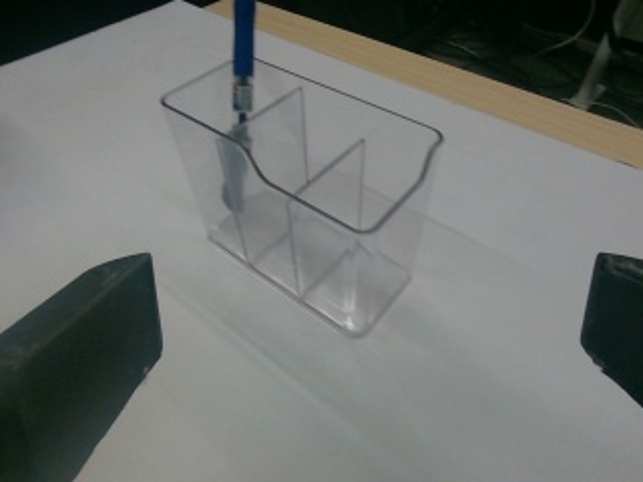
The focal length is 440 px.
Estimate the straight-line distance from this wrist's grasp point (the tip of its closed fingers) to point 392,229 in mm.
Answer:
99

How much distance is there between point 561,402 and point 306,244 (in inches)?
5.91

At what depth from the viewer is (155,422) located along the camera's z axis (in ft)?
0.704

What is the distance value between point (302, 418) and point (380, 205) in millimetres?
125

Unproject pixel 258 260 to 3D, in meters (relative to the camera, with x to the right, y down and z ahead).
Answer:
(-0.039, 0.012, 0.269)

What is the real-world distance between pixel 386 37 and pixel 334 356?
1675 millimetres

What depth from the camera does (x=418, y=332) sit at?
0.802ft

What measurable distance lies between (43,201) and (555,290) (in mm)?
358

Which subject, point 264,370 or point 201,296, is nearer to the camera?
point 264,370

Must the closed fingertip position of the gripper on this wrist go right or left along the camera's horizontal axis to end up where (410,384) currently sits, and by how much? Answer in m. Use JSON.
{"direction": "right", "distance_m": 0.035}

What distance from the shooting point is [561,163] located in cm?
33.6

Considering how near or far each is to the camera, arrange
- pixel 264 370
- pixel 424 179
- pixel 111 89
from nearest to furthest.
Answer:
pixel 424 179
pixel 264 370
pixel 111 89

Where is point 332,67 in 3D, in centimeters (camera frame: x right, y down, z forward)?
(1.1, -17.6, 44.1)

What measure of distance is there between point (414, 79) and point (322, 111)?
0.260 m

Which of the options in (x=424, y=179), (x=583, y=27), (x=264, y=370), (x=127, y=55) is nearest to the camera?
(x=424, y=179)

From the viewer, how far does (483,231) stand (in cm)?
29.2

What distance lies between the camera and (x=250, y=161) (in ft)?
0.647

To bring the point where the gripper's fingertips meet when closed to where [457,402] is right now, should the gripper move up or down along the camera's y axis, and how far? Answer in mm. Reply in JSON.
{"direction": "down", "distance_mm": 75}

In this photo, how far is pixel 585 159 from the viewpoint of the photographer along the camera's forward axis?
0.339 m

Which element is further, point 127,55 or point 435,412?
point 127,55

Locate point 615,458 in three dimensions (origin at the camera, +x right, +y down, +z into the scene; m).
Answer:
(0.136, 0.101, 0.198)

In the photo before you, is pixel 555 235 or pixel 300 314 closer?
pixel 300 314

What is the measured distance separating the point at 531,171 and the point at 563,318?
130 mm

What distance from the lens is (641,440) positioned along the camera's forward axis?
202 millimetres

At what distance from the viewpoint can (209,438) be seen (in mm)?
209

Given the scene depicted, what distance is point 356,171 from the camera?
0.817ft

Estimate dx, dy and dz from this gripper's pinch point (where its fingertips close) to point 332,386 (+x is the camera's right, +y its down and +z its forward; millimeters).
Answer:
(-5, 69, 113)
